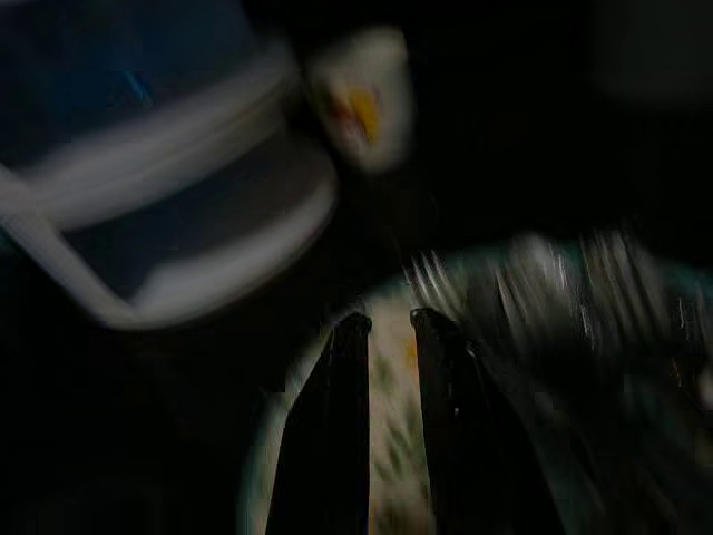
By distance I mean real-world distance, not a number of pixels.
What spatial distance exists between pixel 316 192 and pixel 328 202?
0.040 ft

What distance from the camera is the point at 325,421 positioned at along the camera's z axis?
0.237 ft

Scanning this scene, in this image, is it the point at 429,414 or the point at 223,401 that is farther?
the point at 223,401

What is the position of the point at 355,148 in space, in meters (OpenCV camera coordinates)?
(-0.002, -0.096, 0.389)

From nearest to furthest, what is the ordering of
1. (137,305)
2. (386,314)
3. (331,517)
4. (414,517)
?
(331,517) < (414,517) < (386,314) < (137,305)

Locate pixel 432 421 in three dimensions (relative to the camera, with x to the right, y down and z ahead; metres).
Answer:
(0.013, 0.029, 0.081)

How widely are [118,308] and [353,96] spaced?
23.4 centimetres

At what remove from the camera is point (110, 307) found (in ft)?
1.031

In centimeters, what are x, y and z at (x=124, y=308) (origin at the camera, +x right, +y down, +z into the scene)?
(-16.4, 3.4, 31.8)

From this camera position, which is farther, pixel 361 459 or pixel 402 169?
pixel 402 169

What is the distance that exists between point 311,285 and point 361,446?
250 millimetres

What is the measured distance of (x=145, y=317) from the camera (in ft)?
1.066

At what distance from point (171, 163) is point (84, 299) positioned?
0.125 meters

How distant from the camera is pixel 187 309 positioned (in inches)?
13.03

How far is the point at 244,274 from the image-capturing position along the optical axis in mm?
335

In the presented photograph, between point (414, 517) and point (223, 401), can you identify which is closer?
point (414, 517)

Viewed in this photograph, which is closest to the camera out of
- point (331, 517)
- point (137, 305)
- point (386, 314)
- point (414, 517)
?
point (331, 517)

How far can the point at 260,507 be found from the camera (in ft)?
0.671

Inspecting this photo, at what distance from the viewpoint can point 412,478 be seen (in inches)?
6.76

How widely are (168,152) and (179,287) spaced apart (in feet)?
0.368

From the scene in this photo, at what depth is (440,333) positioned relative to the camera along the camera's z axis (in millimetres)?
92

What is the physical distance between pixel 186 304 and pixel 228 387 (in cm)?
8.1

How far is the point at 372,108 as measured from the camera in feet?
1.186
